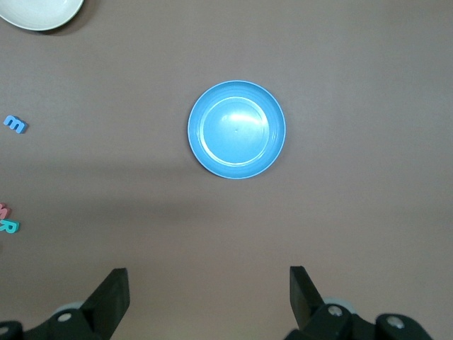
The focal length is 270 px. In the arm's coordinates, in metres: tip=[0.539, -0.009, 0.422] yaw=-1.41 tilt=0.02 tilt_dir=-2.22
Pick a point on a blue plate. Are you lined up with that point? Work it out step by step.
Blue plate: at (236, 129)
Spot straight below the gripper: (217, 174)
Error right in the picture: about 0.040 m
Error up in the picture: about 0.091 m
Picture right, in the arm's axes = (cos(yaw), sin(yaw)) = (cos(-1.41), sin(-1.41)) = (0.160, -0.987)
Picture up, in the arm's axes = (-sin(yaw), cos(yaw)) = (0.987, 0.160)
Move = error right * picture right + error up * picture up = 0.040 * (0.160, -0.987) + 0.091 * (0.987, 0.160) = (0.096, -0.025) m
Goal = tip + move = (0.539, -0.009) + (0.096, -0.025) = (0.635, -0.034) m
Length of the move = sqrt(0.096^2 + (-0.025)^2) = 0.099 m
Lined up (within 0.02 m)? 0.099 >= 0.02, so no
